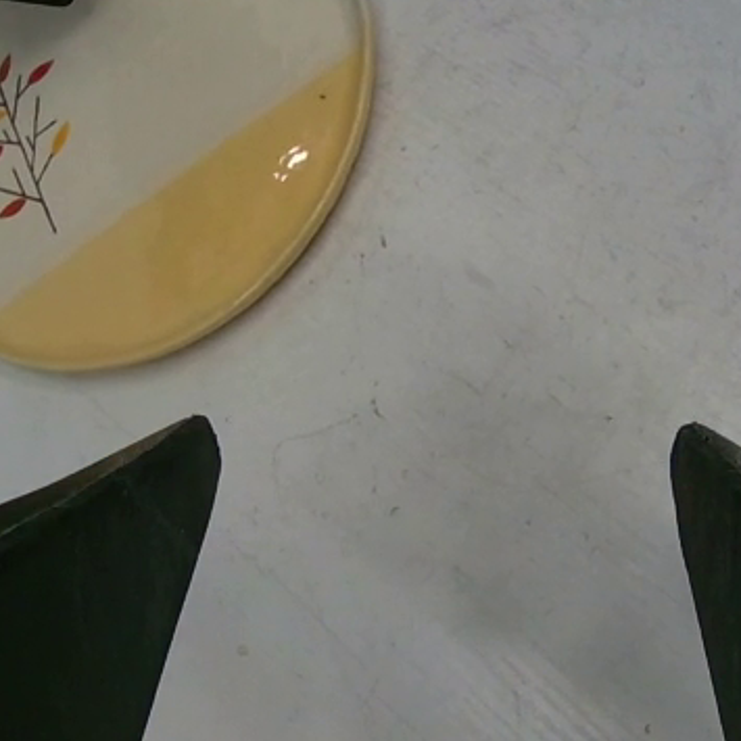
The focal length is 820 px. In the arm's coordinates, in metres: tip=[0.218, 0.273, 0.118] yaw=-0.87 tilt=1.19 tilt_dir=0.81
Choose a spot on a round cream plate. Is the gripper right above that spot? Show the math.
Round cream plate: pixel (122, 161)
Where the gripper would land: (547, 502)
Error right in the picture ≈ -0.162 m
Error up in the picture ≈ 0.132 m
Picture right, in the arm's axes = (cos(yaw), sin(yaw)) = (cos(-0.87), sin(-0.87)) = (0.645, -0.764)
Picture up, in the arm's axes = (-sin(yaw), cos(yaw)) = (0.764, 0.645)
Move = error right × picture right + error up × picture up = -0.162 × (0.645, -0.764) + 0.132 × (0.764, 0.645) = (-0.004, 0.209) m
New position = tip + move = (0.218, 0.273) + (-0.004, 0.209) = (0.214, 0.482) m
Distance to move = √((-0.004)² + 0.209²) = 0.209 m
Lined up (within 0.02 m)? 0.209 ≥ 0.02, so no
